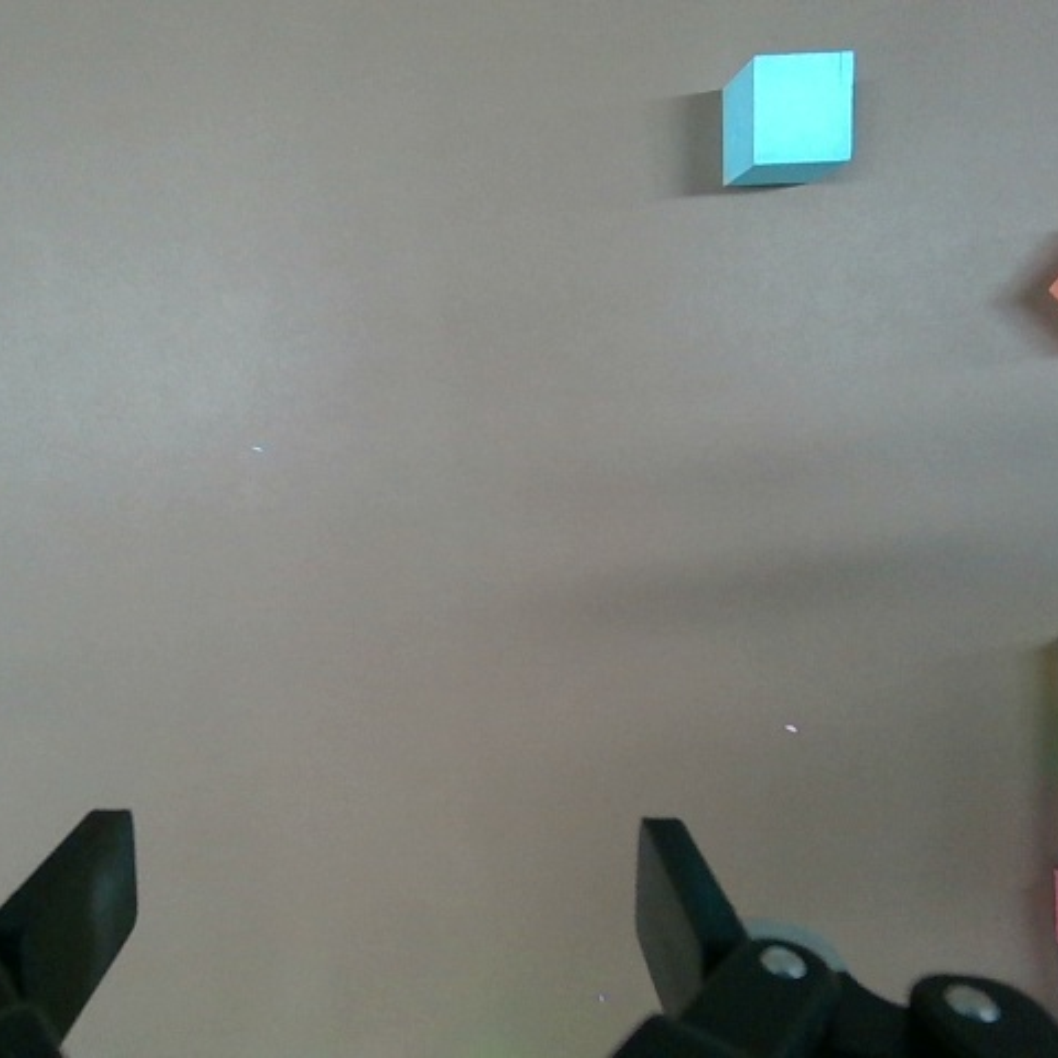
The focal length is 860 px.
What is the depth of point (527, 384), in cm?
58.9
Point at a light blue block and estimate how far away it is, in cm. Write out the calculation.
Position in the image: (790, 104)
Edge pixels: (724, 117), (851, 117)
Size in the image = 851 - 724 = 127 px
True size ~ 7.7 cm
Depth = focal length * true size / size in the image = 860 * 7.7 / 127 = 52.1 cm
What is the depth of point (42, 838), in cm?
64.1
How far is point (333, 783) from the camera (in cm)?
63.5
